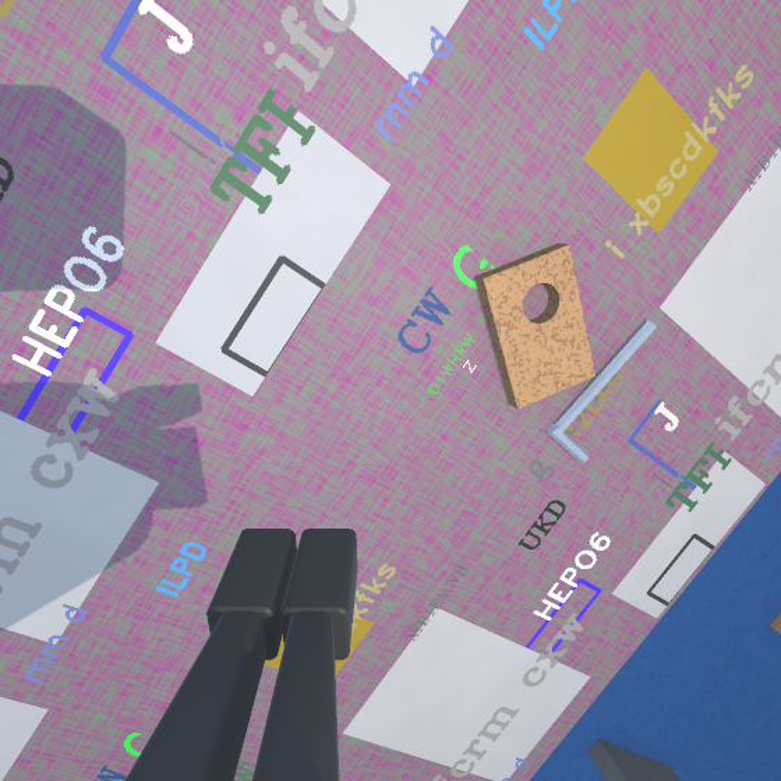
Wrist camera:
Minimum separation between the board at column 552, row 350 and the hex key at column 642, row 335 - 0.7 cm
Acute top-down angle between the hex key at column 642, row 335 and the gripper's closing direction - 48 degrees
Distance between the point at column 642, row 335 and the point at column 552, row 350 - 5.7 cm
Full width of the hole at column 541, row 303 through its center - 2.0 cm
